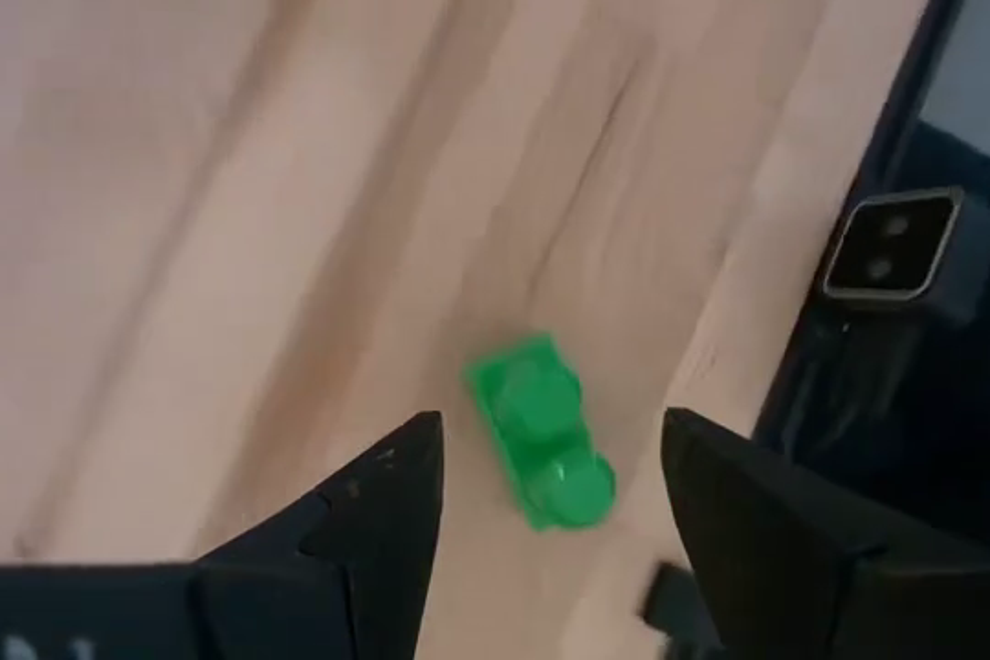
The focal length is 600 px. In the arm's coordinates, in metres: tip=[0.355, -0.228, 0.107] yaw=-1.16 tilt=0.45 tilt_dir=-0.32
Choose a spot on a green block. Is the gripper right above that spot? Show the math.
Green block: at (525, 385)
Going straight down, the gripper lands at: (433, 383)
Gap right in the picture ≈ 0.022 m
Gap up in the picture ≈ 0.001 m
Picture right, in the arm's axes = (cos(yaw), sin(yaw)) = (cos(-1.16), sin(-1.16)) = (0.399, -0.917)
Picture up, in the arm's axes = (-sin(yaw), cos(yaw)) = (0.917, 0.399)
Move = gap right × picture right + gap up × picture up = 0.022 × (0.399, -0.917) + 0.001 × (0.917, 0.399) = (0.010, -0.020) m
New position = tip + move = (0.355, -0.228) + (0.010, -0.020) = (0.365, -0.248) m
Length of the move = √(0.010² + (-0.020)²) = 0.022 m
Lined up (within 0.02 m)? 0.022 ≥ 0.02, so no
